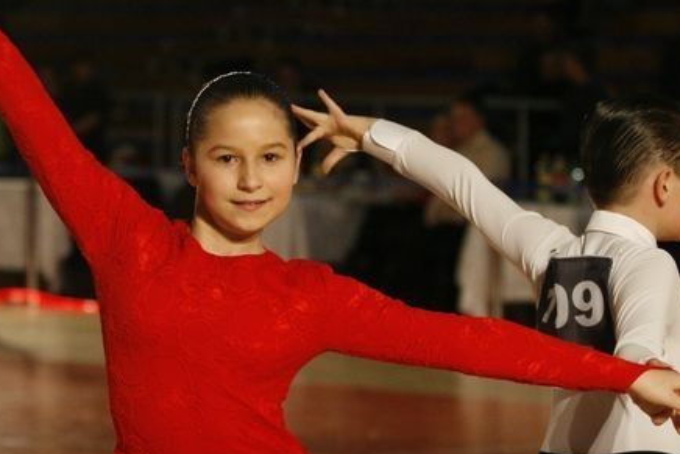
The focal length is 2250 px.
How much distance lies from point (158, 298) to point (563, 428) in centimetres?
108

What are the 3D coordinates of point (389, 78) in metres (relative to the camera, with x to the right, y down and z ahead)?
(0.46, -1.40, 21.38)

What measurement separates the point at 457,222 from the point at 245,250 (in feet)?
36.0

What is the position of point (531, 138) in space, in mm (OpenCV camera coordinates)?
(1380, -642, 16357)

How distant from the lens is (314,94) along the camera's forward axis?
16924 mm

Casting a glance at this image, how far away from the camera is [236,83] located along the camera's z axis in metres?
4.10

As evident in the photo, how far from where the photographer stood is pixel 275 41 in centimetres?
2225

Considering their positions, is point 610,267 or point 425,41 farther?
point 425,41

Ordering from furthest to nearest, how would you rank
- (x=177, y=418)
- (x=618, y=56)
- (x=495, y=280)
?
(x=618, y=56)
(x=495, y=280)
(x=177, y=418)

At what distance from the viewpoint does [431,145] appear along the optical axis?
5.14 metres

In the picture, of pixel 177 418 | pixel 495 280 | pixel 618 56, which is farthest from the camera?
pixel 618 56

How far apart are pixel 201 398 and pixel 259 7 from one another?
63.2 ft

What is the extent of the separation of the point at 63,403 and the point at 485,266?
3.77m

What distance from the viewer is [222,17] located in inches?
909

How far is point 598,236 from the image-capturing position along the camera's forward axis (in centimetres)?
470

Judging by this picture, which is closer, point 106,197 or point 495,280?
point 106,197

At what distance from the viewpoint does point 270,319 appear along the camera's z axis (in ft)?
13.3

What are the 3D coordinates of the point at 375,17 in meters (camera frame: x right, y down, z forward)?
(0.35, -2.06, 22.26)

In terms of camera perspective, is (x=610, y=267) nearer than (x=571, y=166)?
Yes

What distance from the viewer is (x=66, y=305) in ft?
55.0

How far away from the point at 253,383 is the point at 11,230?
1329 centimetres

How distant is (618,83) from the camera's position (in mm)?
19531

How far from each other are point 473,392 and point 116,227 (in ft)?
28.1
